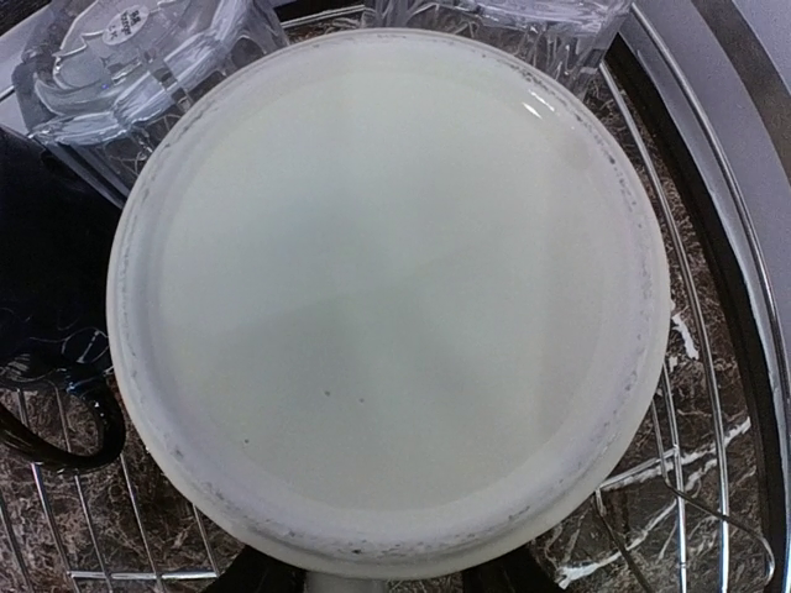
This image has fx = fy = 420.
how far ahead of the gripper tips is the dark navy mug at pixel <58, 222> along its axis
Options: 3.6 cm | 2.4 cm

3.6 cm

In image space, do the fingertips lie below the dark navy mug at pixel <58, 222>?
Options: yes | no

yes

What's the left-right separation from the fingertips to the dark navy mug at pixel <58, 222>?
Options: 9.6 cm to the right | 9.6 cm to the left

9.6 cm to the left

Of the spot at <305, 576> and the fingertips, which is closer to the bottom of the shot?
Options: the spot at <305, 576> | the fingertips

the spot at <305, 576>

